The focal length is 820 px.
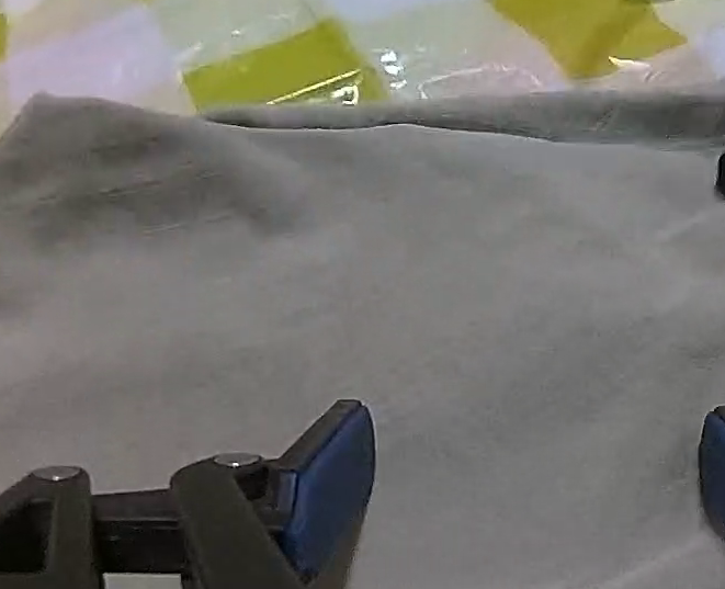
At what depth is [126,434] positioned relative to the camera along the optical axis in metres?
0.16

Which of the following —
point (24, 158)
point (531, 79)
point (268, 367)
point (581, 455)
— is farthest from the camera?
point (531, 79)

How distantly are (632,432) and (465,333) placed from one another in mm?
41

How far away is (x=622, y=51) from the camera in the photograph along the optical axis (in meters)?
0.26

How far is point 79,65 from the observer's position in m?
0.27

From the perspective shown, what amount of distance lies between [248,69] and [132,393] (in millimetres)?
124

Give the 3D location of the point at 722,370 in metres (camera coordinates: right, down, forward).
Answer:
(0.074, 0.017, 0.158)

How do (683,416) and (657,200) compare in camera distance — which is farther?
(657,200)

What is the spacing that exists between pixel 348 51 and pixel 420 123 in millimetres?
51

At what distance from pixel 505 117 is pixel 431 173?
0.03 m

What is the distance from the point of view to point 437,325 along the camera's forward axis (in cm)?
17.4

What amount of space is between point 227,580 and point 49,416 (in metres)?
0.10

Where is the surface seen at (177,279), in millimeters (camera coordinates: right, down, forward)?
(-44, -3, 192)

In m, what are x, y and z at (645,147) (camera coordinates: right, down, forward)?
(0.077, -0.040, 0.214)

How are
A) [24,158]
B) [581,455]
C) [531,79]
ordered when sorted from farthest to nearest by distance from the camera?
[531,79] > [24,158] > [581,455]

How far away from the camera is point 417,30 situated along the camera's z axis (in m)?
0.27

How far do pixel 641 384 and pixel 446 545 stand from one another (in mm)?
52

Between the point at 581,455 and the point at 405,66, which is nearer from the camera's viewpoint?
the point at 581,455

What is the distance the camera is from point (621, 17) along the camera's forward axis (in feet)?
0.89

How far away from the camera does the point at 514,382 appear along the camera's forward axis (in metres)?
0.16

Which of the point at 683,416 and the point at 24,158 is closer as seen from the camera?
the point at 683,416

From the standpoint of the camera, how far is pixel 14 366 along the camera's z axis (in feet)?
0.58

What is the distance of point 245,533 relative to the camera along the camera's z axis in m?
0.09
